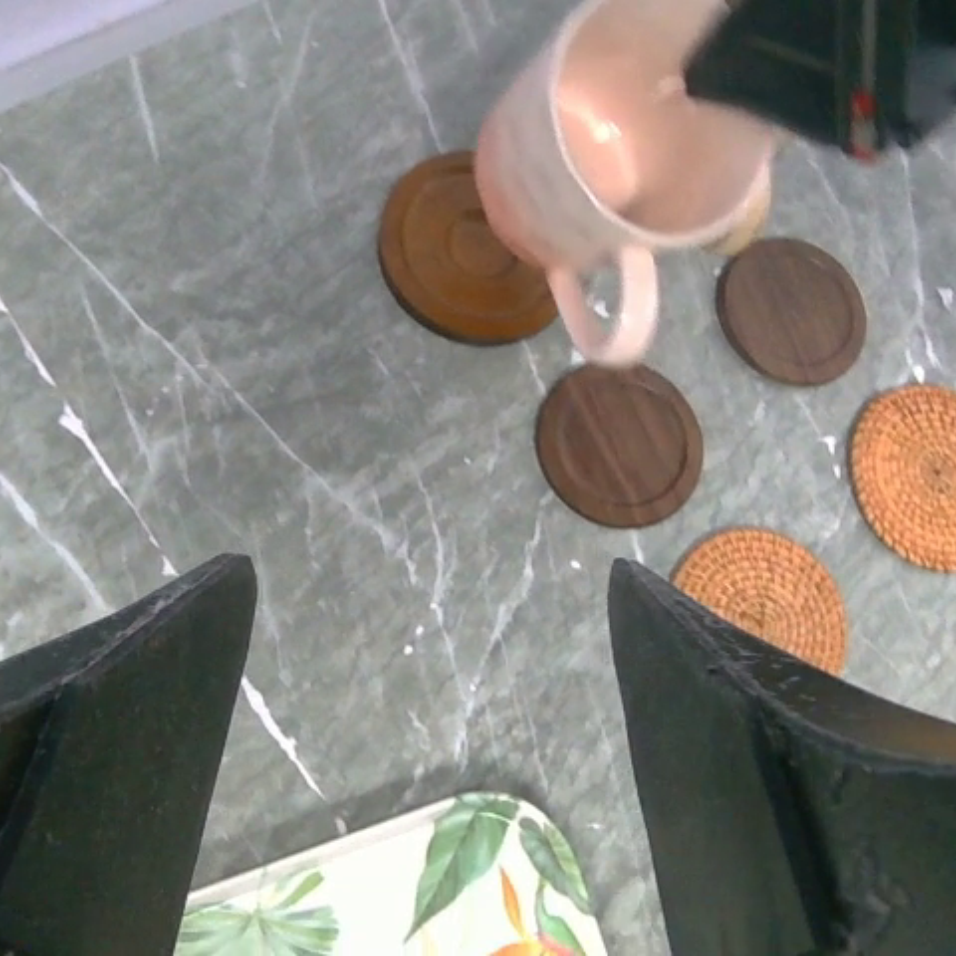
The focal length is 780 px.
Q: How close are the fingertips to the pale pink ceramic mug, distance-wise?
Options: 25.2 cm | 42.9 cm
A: 25.2 cm
